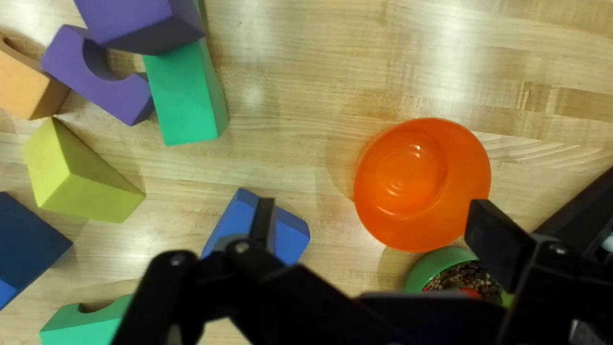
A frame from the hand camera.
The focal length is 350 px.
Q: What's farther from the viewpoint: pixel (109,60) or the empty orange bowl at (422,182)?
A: The more distant is the empty orange bowl at (422,182).
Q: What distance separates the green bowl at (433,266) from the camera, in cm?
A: Maybe 33cm.
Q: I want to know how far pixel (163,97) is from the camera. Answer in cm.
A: Approximately 23cm.
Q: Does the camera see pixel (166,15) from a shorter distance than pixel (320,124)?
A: Yes.
